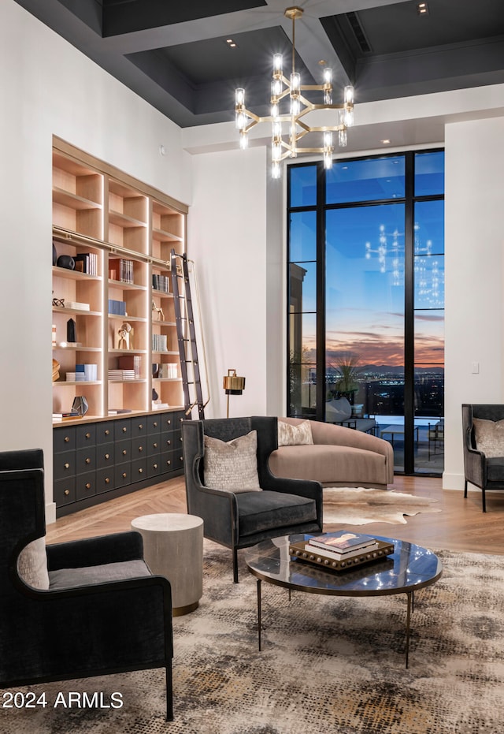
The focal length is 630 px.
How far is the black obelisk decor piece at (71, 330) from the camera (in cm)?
587.1
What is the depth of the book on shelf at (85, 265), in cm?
593.8
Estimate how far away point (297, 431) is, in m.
6.75
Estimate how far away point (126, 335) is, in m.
6.63
